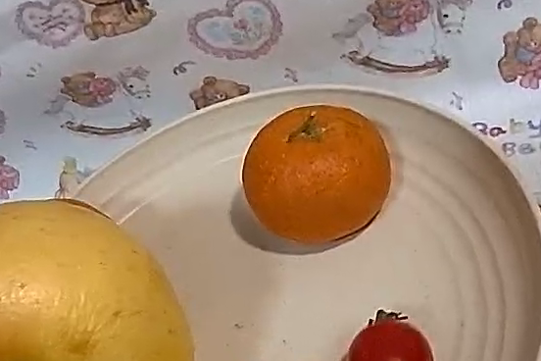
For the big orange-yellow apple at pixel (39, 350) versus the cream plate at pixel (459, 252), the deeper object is the cream plate.
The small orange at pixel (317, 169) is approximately 4.9 centimetres in width.
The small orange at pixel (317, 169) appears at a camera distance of 18.9 centimetres.
